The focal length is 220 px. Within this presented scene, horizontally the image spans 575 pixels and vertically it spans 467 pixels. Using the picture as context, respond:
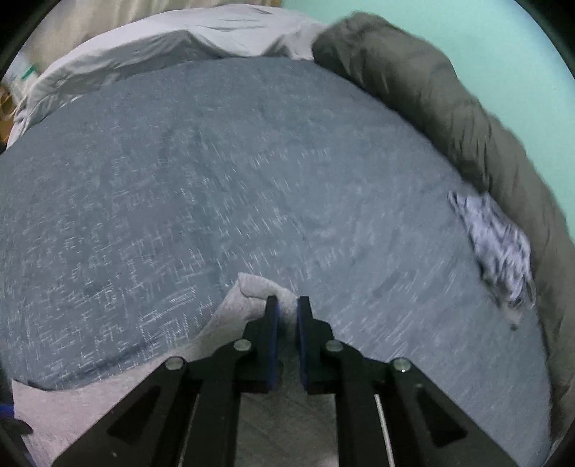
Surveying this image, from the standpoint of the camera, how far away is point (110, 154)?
19.1cm

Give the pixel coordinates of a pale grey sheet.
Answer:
[180,36]

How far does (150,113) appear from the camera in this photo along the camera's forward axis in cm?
24.6

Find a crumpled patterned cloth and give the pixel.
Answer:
(496, 248)

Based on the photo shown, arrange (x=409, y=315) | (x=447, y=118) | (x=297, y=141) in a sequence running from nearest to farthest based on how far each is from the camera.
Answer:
(x=409, y=315) → (x=297, y=141) → (x=447, y=118)

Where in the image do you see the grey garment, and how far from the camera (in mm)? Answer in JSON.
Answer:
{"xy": [248, 291], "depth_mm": 157}

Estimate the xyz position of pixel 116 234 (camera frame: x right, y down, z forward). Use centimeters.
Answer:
(-14.8, -1.2, 15.2)

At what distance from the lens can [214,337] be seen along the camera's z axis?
0.439ft

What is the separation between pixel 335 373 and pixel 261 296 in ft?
0.311

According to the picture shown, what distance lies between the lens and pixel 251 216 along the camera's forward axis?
0.194 metres

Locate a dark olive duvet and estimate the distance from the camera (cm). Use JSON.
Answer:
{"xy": [431, 89], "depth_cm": 32.3}

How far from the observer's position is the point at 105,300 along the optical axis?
124 mm

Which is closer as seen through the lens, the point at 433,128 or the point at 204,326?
the point at 204,326

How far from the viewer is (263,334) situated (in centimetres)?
8.9

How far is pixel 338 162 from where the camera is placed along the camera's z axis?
0.267 m

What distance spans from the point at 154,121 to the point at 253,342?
0.319 meters

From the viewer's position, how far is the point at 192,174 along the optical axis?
0.668ft

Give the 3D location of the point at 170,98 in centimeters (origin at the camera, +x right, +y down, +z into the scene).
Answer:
(-19.8, -25.3, 27.6)

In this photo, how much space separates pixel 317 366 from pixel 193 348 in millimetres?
96

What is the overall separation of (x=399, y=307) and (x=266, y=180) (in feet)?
0.595
